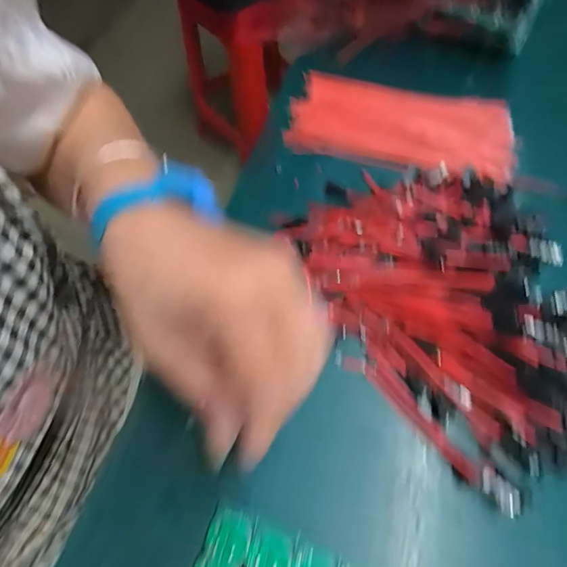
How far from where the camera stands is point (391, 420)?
233mm

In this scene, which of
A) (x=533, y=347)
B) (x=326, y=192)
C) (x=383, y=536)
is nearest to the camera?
(x=383, y=536)

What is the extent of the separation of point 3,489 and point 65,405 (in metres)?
0.081

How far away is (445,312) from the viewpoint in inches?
9.58

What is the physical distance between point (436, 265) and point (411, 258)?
0.63 inches

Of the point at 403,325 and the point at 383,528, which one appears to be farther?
the point at 403,325

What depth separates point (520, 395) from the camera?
21.6cm

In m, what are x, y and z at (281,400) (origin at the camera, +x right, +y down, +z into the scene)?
(-0.001, 0.052, 0.176)

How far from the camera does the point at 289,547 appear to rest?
0.198m

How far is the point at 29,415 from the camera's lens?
20.1cm

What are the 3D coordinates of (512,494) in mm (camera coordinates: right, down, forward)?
(114, 105, 199)

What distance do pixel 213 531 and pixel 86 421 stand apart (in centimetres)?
13.1

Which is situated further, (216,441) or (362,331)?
(362,331)

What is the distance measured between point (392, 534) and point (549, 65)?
1.878ft

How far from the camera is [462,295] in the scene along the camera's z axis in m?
0.245

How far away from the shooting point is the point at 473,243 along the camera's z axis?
10.24 inches

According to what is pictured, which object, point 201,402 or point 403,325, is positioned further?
point 403,325

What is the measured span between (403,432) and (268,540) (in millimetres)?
93

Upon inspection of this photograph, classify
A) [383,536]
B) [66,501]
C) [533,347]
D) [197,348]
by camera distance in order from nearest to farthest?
[197,348], [383,536], [533,347], [66,501]

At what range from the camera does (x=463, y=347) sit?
9.13 inches

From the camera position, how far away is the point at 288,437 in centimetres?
23.1

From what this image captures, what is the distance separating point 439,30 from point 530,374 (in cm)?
37.1

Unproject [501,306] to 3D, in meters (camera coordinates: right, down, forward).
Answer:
(0.128, 0.013, 0.235)
